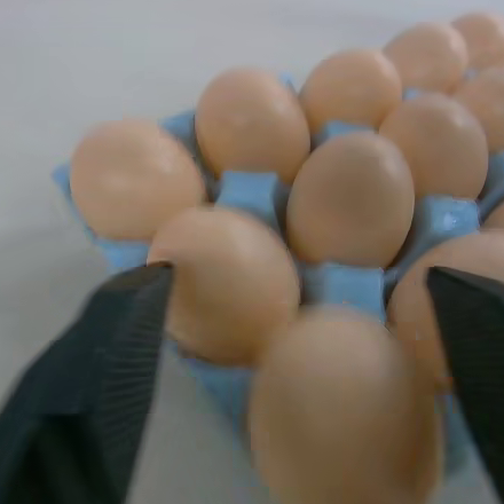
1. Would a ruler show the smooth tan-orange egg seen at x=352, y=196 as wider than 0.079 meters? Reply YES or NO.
NO
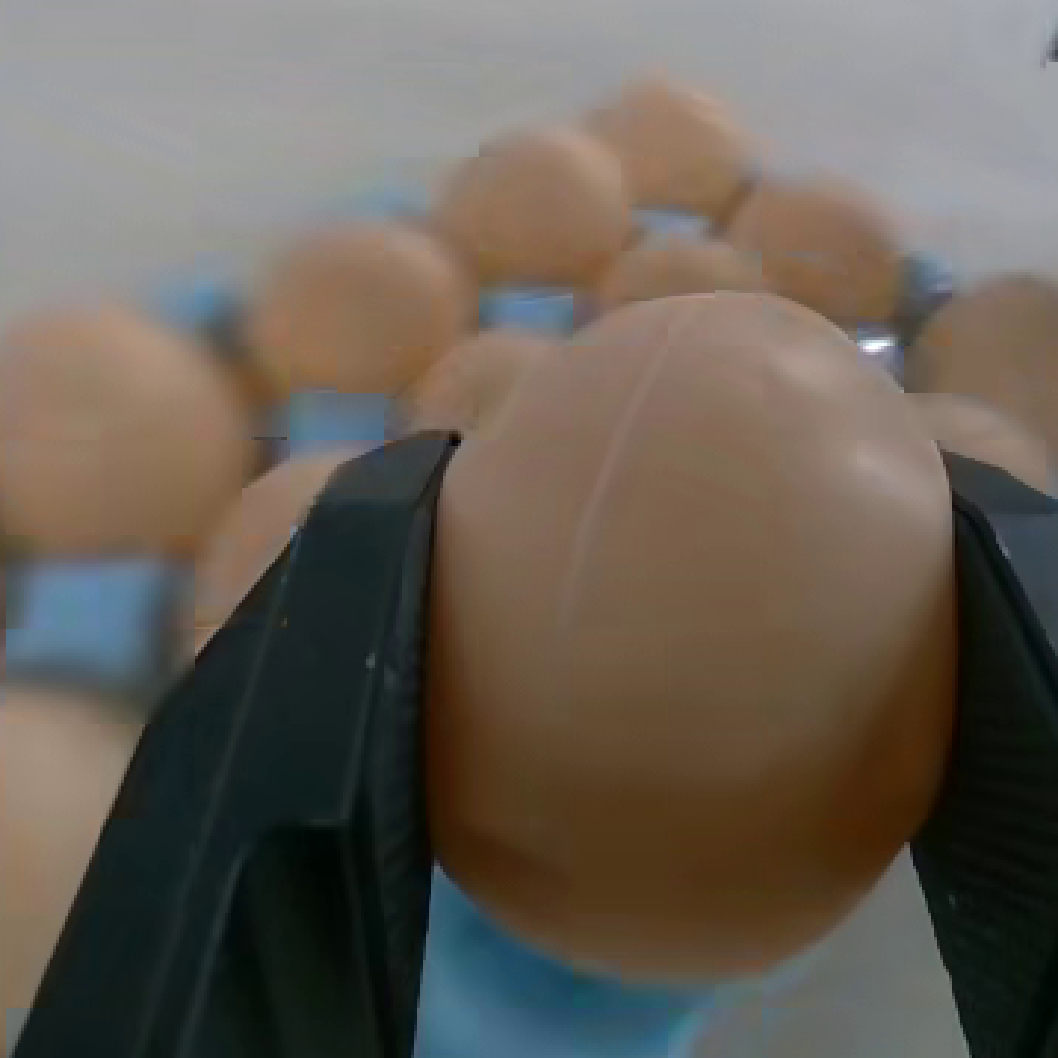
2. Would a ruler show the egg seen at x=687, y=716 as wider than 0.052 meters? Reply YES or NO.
NO
